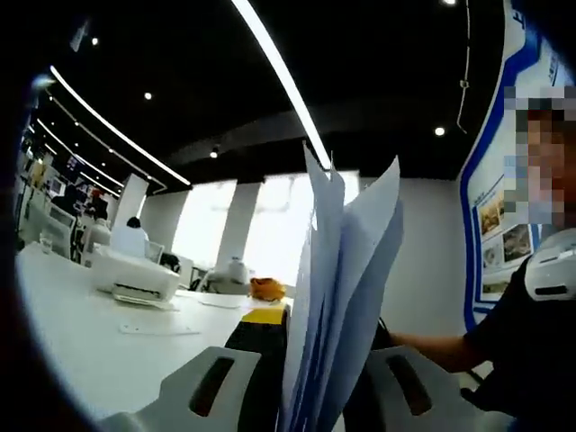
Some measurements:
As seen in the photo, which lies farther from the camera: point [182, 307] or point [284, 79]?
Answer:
Looks like point [284, 79].
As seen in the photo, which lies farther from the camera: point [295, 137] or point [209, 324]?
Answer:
The more distant is point [295, 137].
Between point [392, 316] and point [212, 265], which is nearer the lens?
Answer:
Point [392, 316] sits closer.
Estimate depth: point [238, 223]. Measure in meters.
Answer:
The camera is 3.26 meters from point [238, 223].
